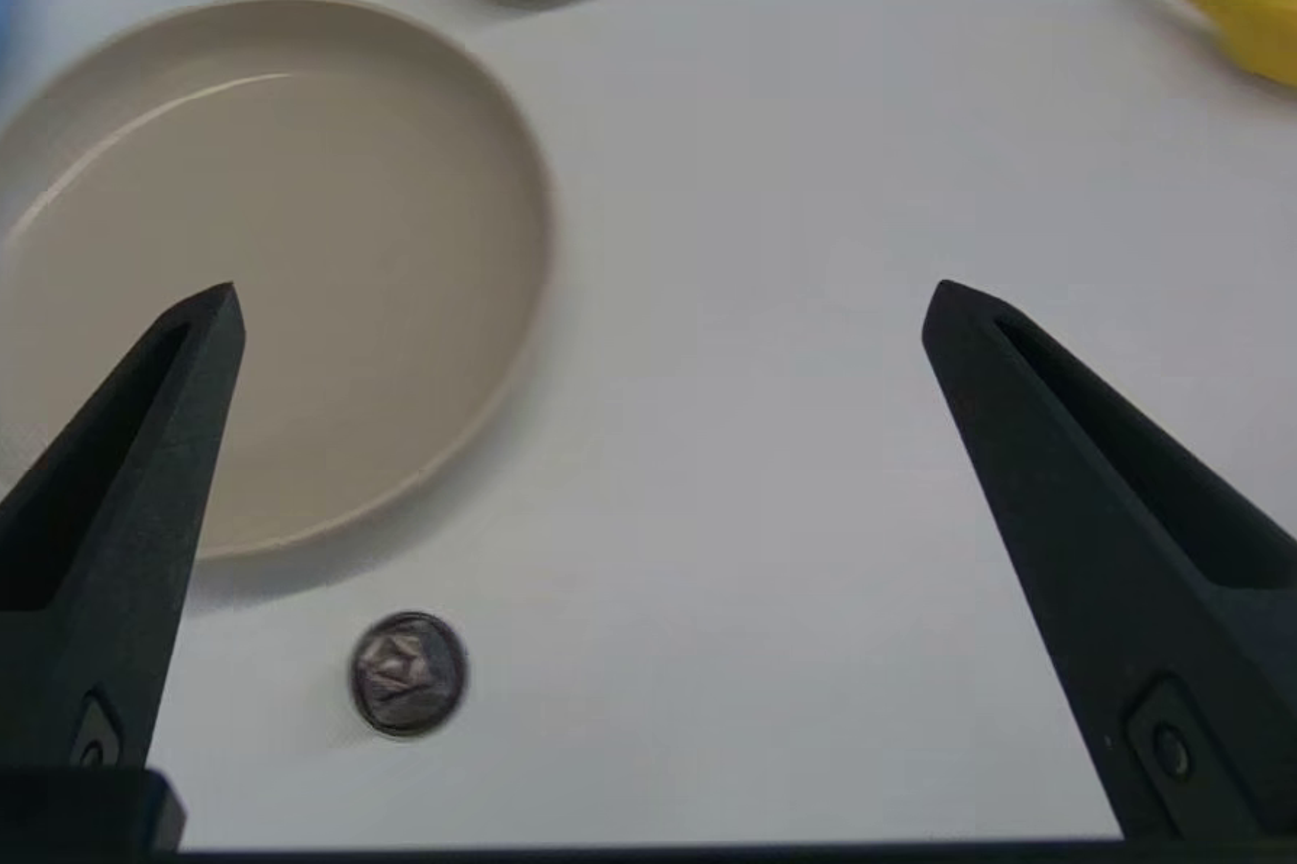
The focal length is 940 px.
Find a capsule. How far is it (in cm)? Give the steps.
Location: (406, 674)
Opposite edges: (407, 612), (407, 738)
Apparent size = 738 - 612 = 126 px
True size ≈ 3.5 cm
Depth = focal length × true size / apparent size = 940 × 3.5 / 126 = 26.1 cm
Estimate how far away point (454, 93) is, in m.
0.337
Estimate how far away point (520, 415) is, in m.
0.310
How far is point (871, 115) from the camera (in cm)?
35.4
